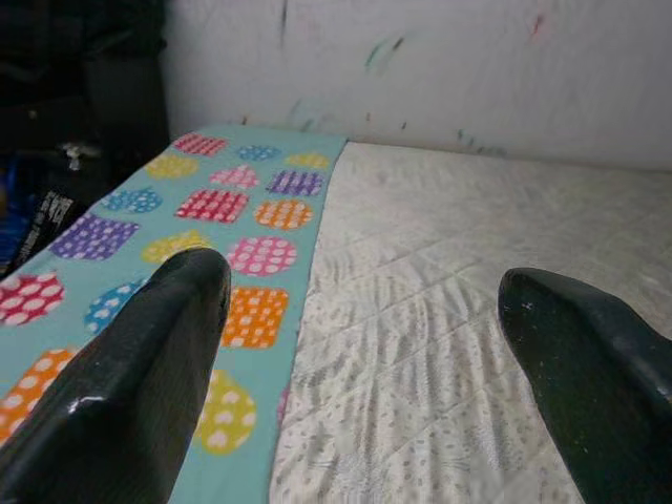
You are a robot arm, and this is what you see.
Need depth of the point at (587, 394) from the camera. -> Around 7.0cm
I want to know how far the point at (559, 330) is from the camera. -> Around 7.9cm
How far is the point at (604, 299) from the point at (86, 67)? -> Around 118.6cm
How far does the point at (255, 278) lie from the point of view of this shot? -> Around 71.5cm
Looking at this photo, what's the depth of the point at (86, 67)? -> Around 97.6cm
